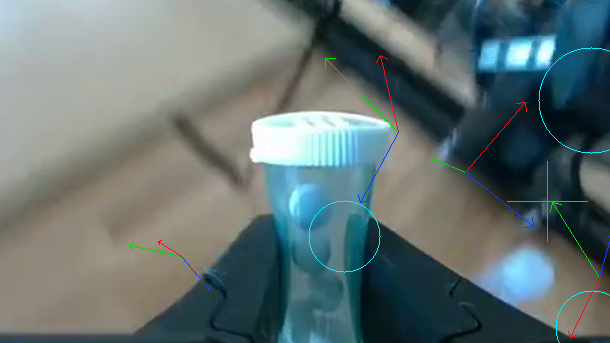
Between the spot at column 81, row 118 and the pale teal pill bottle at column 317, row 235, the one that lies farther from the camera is the spot at column 81, row 118.
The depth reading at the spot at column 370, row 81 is 536 millimeters.
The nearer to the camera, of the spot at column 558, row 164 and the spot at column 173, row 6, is the spot at column 173, row 6.
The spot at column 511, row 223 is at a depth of 479 millimeters.
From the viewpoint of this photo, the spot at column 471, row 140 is 503 millimeters away.
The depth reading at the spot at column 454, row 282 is 76 millimeters.
